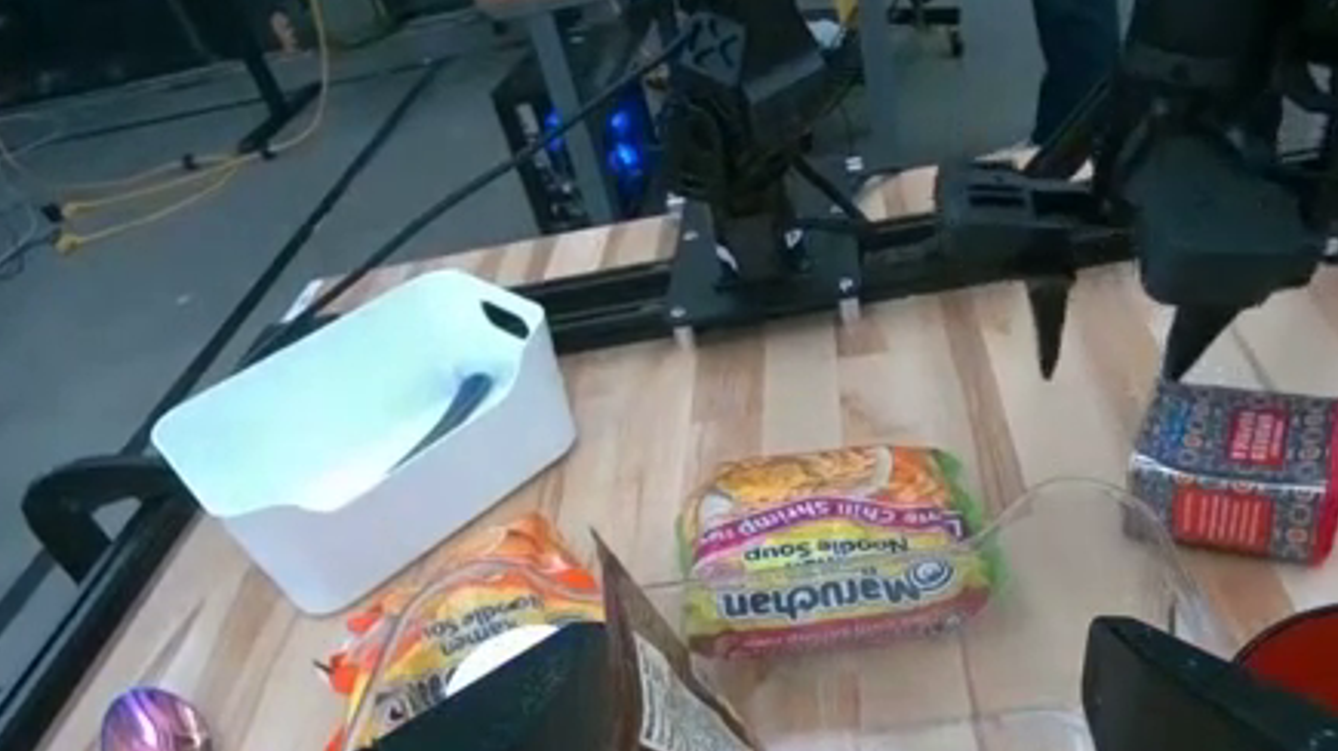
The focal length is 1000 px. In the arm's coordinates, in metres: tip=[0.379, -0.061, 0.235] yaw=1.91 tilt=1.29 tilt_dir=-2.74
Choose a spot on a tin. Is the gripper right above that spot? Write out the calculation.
Tin: at (1244, 466)
Where the gripper would land: below the image
Offset right in the image ≈ 0.148 m
Offset up in the image ≈ 0.261 m
Image right, in the arm's axes = (cos(yaw), sin(yaw)) = (cos(1.91), sin(1.91)) = (-0.333, 0.943)
Image up, in the arm's axes = (-sin(yaw), cos(yaw)) = (-0.943, -0.333)
Move = offset right * image right + offset up * image up = 0.148 * (-0.333, 0.943) + 0.261 * (-0.943, -0.333) = (-0.295, 0.053) m
Goal = tip + move = (0.379, -0.061) + (-0.295, 0.053) = (0.084, -0.008) m
Length of the move = sqrt((-0.295)^2 + 0.053^2) = 0.300 m
Lined up (within 0.02 m)? 0.300 >= 0.02, so no
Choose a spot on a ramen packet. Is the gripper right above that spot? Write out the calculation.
Ramen packet: at (835, 555)
Where the gripper would land: below the image
Offset right in the image ≈ -0.025 m
Offset up in the image ≈ 0.243 m
Image right, in the arm's axes = (cos(yaw), sin(yaw)) = (cos(1.91), sin(1.91)) = (-0.333, 0.943)
Image up, in the arm's axes = (-sin(yaw), cos(yaw)) = (-0.943, -0.333)
Move = offset right * image right + offset up * image up = -0.025 * (-0.333, 0.943) + 0.243 * (-0.943, -0.333) = (-0.221, -0.104) m
Goal = tip + move = (0.379, -0.061) + (-0.221, -0.104) = (0.158, -0.165) m
Length of the move = sqrt((-0.221)^2 + (-0.104)^2) = 0.244 m
Lined up (within 0.02 m)? 0.244 >= 0.02, so no
